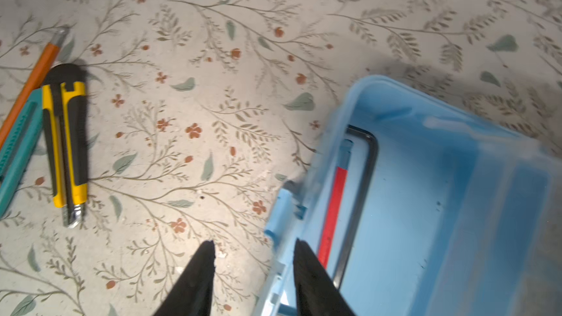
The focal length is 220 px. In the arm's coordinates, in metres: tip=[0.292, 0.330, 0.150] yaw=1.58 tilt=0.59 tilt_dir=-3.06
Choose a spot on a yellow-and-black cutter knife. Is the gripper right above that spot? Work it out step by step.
Yellow-and-black cutter knife: at (63, 85)
Going straight down, the gripper lands at: (259, 195)
Gap right in the picture ≈ -0.207 m
Gap up in the picture ≈ 0.110 m
Picture right, in the arm's axes = (cos(yaw), sin(yaw)) = (cos(1.58), sin(1.58)) = (-0.009, 1.000)
Picture up, in the arm's axes = (-sin(yaw), cos(yaw)) = (-1.000, -0.009)
Move = gap right * picture right + gap up * picture up = -0.207 * (-0.009, 1.000) + 0.110 * (-1.000, -0.009) = (-0.108, -0.208) m
Goal = tip + move = (0.292, 0.330) + (-0.108, -0.208) = (0.184, 0.122) m
Length of the move = sqrt((-0.108)^2 + (-0.208)^2) = 0.234 m
Lined up (within 0.02 m)? 0.234 >= 0.02, so no
